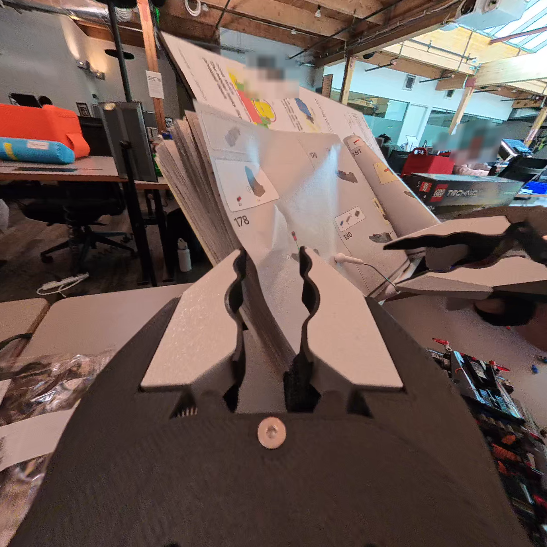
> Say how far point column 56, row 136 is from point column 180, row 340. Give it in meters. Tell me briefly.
Measured in 3D, the distance from point column 56, row 136 to point column 180, row 340 is 2.025 m.
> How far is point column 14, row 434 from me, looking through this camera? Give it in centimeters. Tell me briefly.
Looking through the camera, point column 14, row 434 is about 21.1 cm away.
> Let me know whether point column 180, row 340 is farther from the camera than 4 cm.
yes
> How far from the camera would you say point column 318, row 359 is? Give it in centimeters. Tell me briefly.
The camera is separated from point column 318, row 359 by 6.9 cm.
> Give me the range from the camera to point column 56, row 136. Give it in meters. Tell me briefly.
The z-distance from the camera to point column 56, row 136 is 1.388 m.
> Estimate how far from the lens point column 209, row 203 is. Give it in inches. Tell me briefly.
The depth of point column 209, row 203 is 6.0 in.
